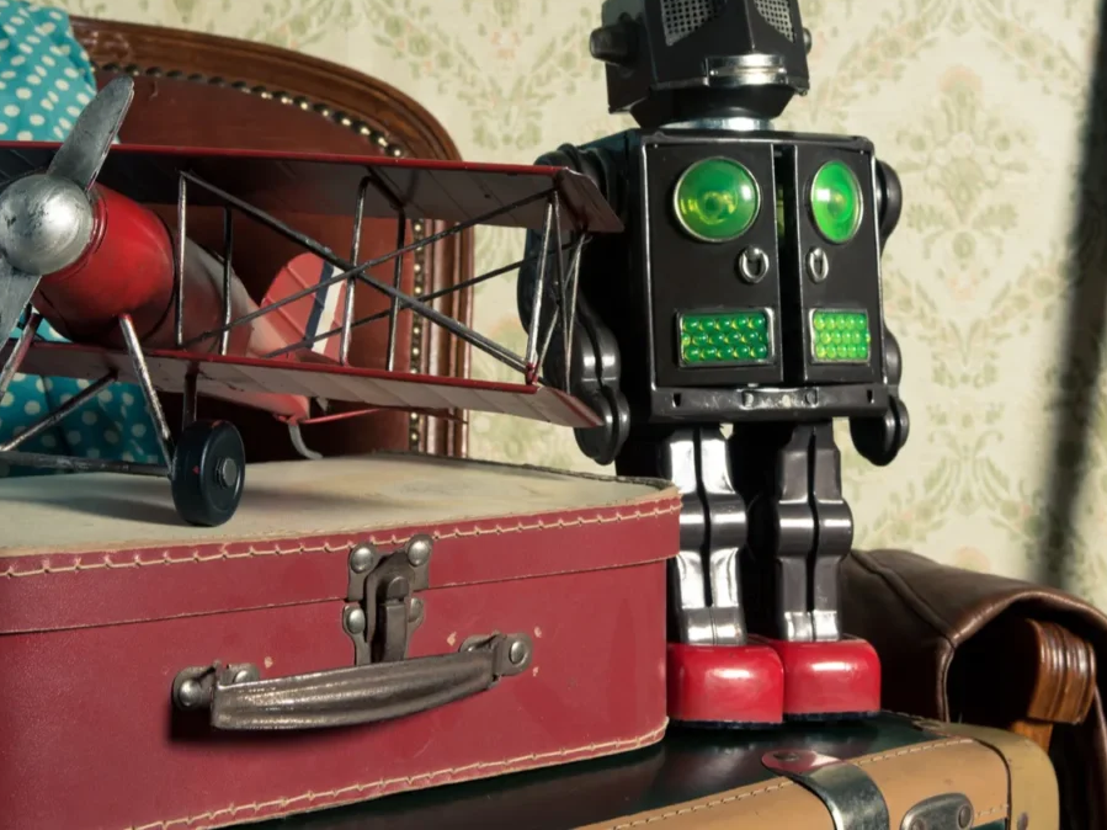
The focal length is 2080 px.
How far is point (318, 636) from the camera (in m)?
0.71
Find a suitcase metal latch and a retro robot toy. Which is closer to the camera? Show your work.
Suitcase metal latch: at (387, 599), depth ≈ 71.3 cm
Retro robot toy: at (733, 331), depth ≈ 83.0 cm
Comparison: 71.3 < 83.0
Closer to the camera: suitcase metal latch
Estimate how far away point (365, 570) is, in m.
0.71
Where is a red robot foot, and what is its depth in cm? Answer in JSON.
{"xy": [724, 685], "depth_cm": 81.2}
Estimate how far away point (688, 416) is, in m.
0.83
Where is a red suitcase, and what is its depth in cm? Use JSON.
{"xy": [150, 644], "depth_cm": 66.9}
